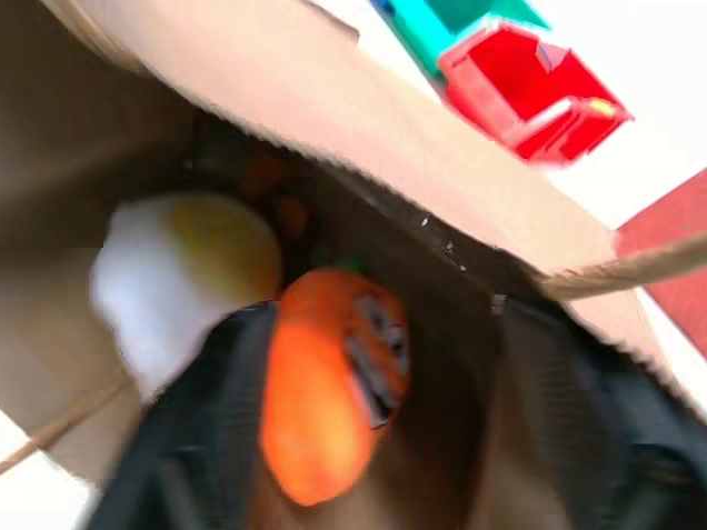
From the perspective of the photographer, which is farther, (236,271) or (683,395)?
(236,271)

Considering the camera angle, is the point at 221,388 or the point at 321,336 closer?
the point at 221,388

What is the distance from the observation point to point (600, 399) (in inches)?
2.53

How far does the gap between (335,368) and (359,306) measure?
0.096 ft

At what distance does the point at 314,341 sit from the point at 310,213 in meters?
0.09

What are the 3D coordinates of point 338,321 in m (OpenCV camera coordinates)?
(-0.005, 0.020, 0.158)

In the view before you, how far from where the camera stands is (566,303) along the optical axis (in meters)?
0.07

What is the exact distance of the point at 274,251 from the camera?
0.20 metres

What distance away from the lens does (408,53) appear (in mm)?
464

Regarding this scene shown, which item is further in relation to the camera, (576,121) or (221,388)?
(576,121)

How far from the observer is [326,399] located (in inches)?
5.46

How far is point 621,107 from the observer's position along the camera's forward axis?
41.6 cm

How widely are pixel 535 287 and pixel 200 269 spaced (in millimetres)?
126

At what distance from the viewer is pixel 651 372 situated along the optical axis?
65mm

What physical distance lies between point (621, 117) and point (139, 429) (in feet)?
1.50

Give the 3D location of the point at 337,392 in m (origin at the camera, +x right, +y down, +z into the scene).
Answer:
(-0.005, 0.041, 0.142)

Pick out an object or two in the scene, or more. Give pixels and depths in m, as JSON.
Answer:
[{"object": "egg toy", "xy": [179, 272], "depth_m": 0.164}]

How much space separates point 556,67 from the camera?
0.44 meters
